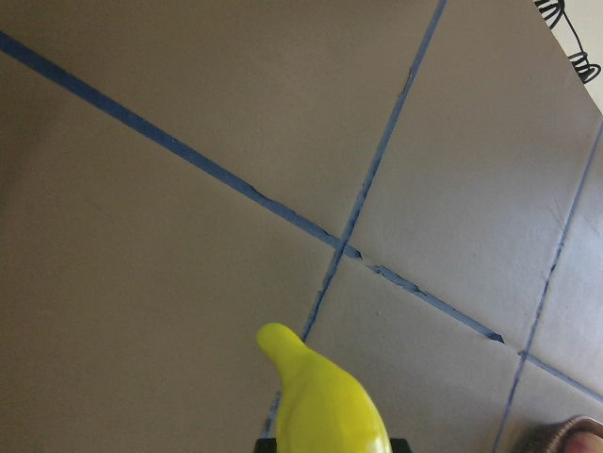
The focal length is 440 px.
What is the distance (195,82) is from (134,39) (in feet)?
0.161

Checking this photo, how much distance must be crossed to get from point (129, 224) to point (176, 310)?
0.247 ft

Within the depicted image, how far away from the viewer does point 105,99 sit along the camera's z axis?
0.961 ft

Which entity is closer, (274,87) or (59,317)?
(59,317)

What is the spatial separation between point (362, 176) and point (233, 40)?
17.2 cm

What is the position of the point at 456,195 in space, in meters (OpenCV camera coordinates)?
(0.181, -0.039, 0.513)

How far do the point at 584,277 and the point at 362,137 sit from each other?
53.8 centimetres

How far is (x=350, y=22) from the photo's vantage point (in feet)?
1.308

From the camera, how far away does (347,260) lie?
42.9cm

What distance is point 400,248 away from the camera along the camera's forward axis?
47.0cm

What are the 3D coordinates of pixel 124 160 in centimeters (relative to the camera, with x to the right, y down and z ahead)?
(-12.3, -4.7, 30.5)

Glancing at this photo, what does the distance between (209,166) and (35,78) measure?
12.5 centimetres

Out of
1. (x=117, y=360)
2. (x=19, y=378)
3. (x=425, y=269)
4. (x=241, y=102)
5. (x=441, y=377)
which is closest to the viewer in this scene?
(x=19, y=378)

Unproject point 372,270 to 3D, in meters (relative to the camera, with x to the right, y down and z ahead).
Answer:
(0.072, 0.042, 0.450)

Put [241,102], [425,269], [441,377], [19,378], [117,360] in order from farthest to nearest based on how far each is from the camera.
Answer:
[441,377]
[425,269]
[241,102]
[117,360]
[19,378]

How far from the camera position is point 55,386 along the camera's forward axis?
295 millimetres

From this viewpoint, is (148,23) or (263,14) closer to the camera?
(148,23)

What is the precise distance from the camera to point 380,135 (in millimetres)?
435

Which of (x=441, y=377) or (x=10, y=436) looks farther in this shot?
(x=441, y=377)

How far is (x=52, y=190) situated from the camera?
28.2 cm

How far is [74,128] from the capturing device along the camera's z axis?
285mm

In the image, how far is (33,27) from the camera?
0.266 metres

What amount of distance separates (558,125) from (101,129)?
23.86 inches
